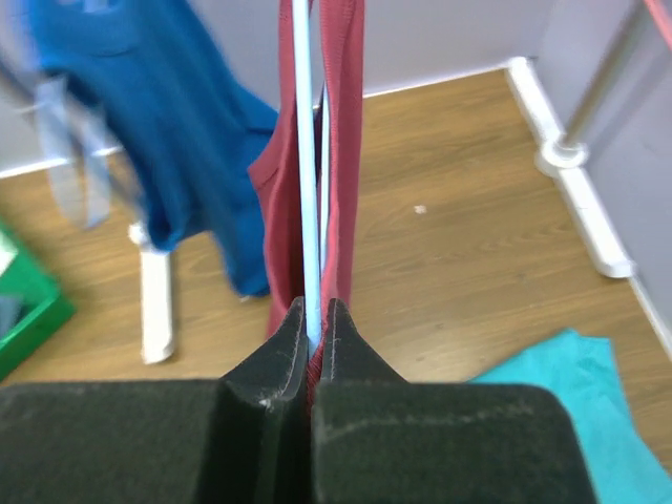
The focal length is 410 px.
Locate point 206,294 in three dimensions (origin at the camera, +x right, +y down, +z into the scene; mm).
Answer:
(-177, 54, 549)

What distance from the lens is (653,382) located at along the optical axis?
45.9 centimetres

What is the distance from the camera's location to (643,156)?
1.656 feet

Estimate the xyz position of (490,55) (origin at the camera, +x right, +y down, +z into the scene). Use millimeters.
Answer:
(241, -316, 648)

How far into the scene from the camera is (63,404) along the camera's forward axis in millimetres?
33

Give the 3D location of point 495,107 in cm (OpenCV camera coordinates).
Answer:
(24.1, -22.7, 63.3)

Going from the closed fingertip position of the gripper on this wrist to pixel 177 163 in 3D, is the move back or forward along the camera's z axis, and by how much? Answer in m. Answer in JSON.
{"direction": "forward", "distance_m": 0.166}

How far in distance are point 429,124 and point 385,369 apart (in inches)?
23.73

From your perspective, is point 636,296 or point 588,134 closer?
point 636,296

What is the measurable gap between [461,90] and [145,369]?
0.612m

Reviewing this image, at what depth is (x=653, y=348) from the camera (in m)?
0.474

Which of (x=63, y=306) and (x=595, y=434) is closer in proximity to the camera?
(x=595, y=434)

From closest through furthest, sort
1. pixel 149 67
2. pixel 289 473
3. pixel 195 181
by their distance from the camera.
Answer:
pixel 289 473 < pixel 149 67 < pixel 195 181

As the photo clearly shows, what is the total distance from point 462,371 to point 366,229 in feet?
0.719

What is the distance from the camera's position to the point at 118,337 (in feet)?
1.756

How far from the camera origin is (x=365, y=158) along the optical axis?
61.5 cm

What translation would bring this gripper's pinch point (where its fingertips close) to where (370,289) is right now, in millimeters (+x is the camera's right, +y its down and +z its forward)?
(46, 25, 383)

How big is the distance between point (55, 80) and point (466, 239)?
1.547 ft

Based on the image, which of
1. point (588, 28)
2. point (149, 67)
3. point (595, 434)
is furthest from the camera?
point (588, 28)

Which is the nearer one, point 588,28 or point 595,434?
point 595,434

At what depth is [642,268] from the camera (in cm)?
50.9

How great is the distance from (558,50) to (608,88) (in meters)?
0.198

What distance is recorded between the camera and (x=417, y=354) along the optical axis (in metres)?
0.494

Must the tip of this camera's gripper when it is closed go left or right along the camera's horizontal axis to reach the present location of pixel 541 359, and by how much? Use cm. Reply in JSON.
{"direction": "right", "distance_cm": 23.2}

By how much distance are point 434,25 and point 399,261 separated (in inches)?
13.49

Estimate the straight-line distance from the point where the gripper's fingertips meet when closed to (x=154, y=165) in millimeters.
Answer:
210

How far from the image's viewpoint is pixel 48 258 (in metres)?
0.593
